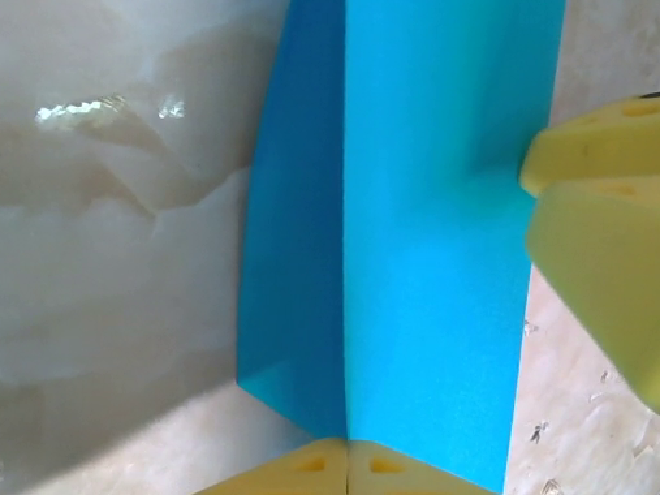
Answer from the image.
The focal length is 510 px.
If I'm looking through this camera, how far away is the point at (9, 73) (inches)? Tell me briefly.

It's roughly 2.8 in from the lens.

Compared to the point at (440, 271), how much farther from the lens is the point at (625, 391) (inches)? Tell me briefly.

4.8 in.

The point at (652, 22) or the point at (375, 186): which one is nearer the camera? Tell me briefly.

The point at (375, 186) is the nearer one.

Figure out whether the point at (477, 76) or the point at (177, 127) is nearer the camera. Tell me briefly.

The point at (177, 127) is in front.

I'm wondering how far the point at (477, 76) is from the point at (625, 391). In inches, please. Tell me briefly.

That's roughly 7.9 in.

Please determine how far apart the point at (652, 22) and the point at (375, 186) are. In inches, please. Tell me briefly.

They're about 5.4 in apart.

I want to know how far the point at (9, 73) is from the point at (440, 271). In inches, please. Tell me briefly.

Estimated: 3.4 in.

